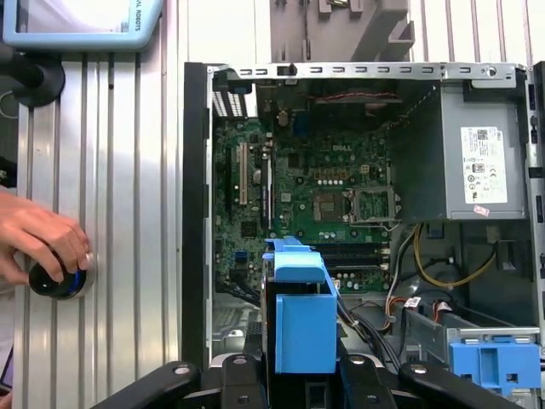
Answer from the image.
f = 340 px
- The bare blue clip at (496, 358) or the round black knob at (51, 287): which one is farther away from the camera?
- The round black knob
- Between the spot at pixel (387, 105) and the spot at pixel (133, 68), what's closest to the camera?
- The spot at pixel (387, 105)
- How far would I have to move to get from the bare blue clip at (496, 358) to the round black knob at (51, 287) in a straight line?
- 51.0 centimeters
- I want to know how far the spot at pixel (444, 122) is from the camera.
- 34.1 centimeters
